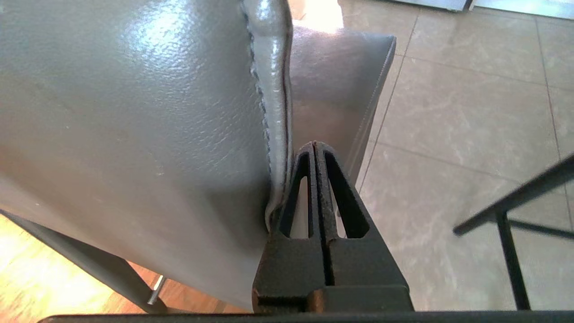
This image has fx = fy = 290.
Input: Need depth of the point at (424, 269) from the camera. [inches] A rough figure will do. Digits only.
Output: 31
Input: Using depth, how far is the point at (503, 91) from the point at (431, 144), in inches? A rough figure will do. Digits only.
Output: 20
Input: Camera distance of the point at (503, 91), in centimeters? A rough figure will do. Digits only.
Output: 125
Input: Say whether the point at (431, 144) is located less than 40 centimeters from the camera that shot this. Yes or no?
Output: No
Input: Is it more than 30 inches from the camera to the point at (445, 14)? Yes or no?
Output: Yes
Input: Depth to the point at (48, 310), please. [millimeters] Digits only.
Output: 748
